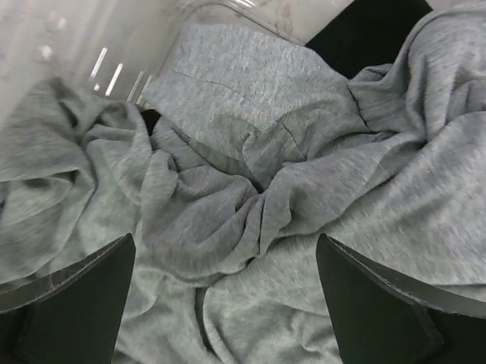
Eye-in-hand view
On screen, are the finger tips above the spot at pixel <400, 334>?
yes
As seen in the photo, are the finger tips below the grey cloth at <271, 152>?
yes
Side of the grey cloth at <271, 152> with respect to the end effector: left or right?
right
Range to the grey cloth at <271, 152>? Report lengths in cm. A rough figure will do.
approx. 17 centimetres
